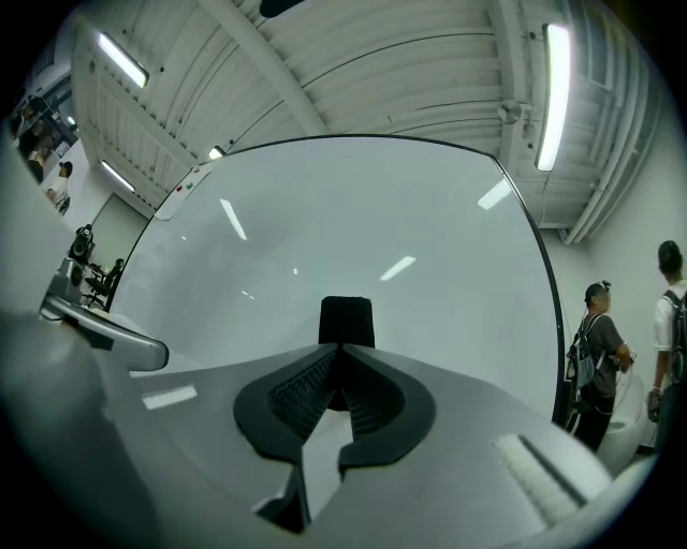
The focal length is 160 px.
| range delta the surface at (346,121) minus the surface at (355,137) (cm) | 78.3 |
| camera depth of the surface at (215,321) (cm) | 19.1 |
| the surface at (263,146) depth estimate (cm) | 39.0 |
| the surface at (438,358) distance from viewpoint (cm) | 14.8 |
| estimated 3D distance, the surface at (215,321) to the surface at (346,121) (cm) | 168.7 |
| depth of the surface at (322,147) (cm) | 33.4 |
